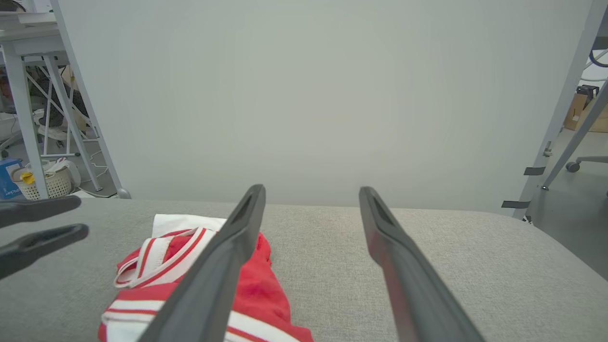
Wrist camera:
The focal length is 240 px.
Q1. Please determine how far apart pixel x=482, y=65 and pixel x=384, y=322 are. Measure in centimetres.
A1. Roughly 46.4 centimetres.

Q2. From the camera's point of view, is pixel x=384, y=322 more than 50 centimetres away? (Y/N)
A2. N

Q3. Please compute the straight-line distance between pixel x=405, y=140 and pixel x=223, y=47. Measure in centimetres.
A3. Close to 43.2 centimetres.

Q4. If I'm looking through this camera, how far away is pixel x=501, y=280, in centimetres?
A4. I'd say 26.7 centimetres.

Q5. I need to know: is pixel x=405, y=140 over 70 centimetres from the camera? (Y/N)
A5. N

Q6. What distance separates pixel x=482, y=65 from the camera, in centimetres?
A6. About 42.3 centimetres.

Q7. Pixel x=203, y=168 or pixel x=223, y=47, which one's closer?
A7. Going with pixel x=223, y=47.

